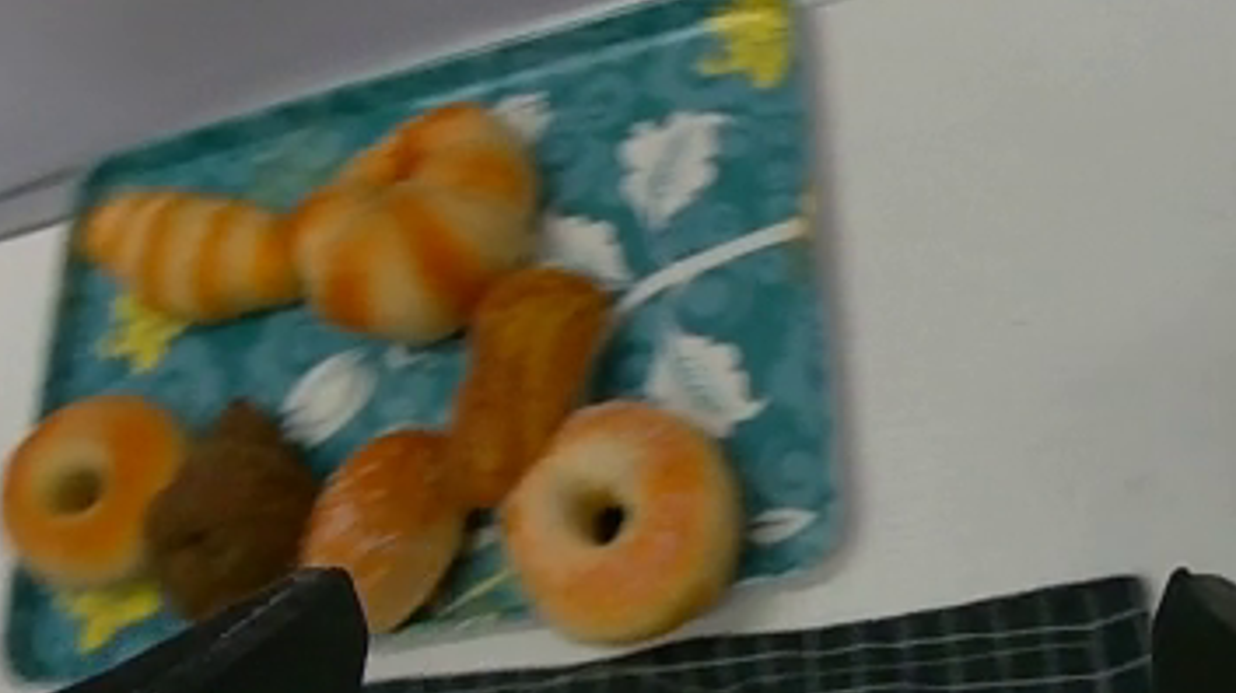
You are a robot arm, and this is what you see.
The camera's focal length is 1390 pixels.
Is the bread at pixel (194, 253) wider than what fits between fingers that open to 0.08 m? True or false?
false
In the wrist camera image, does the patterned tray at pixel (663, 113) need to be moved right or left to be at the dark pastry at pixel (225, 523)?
left
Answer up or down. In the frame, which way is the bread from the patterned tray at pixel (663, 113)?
down
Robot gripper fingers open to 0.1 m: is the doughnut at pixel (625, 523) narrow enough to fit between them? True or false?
true
